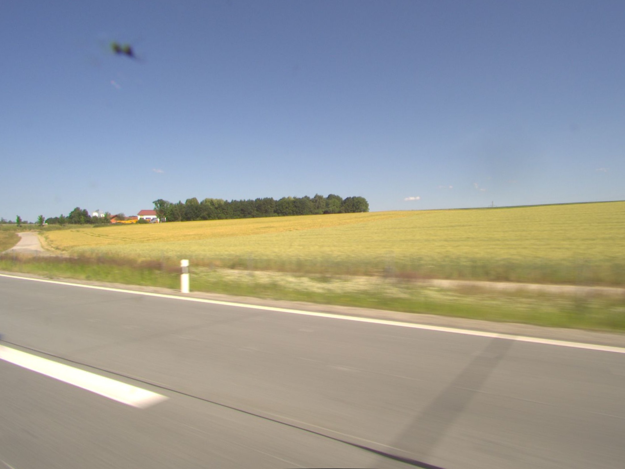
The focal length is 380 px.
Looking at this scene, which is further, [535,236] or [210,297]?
[535,236]

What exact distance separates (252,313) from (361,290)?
3.69 meters

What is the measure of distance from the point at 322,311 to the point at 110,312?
4.84 meters

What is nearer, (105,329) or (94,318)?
(105,329)

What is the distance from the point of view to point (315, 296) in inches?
451

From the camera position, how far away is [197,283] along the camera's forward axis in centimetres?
1507

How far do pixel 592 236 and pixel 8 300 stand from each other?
41080 mm

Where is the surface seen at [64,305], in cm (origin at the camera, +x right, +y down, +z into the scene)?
(-629, 173, 1002)

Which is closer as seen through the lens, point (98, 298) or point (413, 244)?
point (98, 298)

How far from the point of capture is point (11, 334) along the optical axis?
6772 millimetres

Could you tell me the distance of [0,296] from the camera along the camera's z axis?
38.7ft

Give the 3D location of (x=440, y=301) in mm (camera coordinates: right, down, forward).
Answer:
(3221, 1617, 9474)

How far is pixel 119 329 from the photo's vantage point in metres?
7.03

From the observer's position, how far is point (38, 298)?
11.4 m

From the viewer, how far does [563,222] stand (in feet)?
176

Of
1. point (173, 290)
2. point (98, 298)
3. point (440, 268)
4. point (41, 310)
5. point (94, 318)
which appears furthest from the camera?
point (440, 268)

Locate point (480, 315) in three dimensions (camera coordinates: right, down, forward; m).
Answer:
(3.94, 1.83, 8.78)

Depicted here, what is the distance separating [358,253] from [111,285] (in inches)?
679

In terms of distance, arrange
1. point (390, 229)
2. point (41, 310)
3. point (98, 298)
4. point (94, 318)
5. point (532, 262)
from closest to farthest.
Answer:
point (94, 318), point (41, 310), point (98, 298), point (532, 262), point (390, 229)

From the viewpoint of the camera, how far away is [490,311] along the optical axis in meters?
8.86

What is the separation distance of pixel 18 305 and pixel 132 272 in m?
8.53

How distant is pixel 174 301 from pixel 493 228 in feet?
171

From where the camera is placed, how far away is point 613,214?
2538 inches
